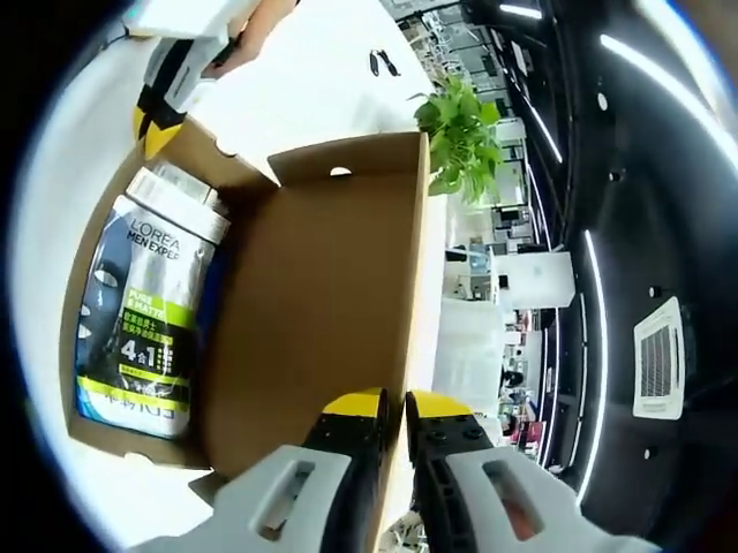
Q1. Looking at this photo, what's the depth of pixel 247,416?
A1. Pixel 247,416 sits about 14.4 cm away.

Q2. depth check: pixel 541,206 beyond pixel 386,369? (Y/N)
A2. Y.

Q3. depth of pixel 371,129
A3. 56.3 cm.

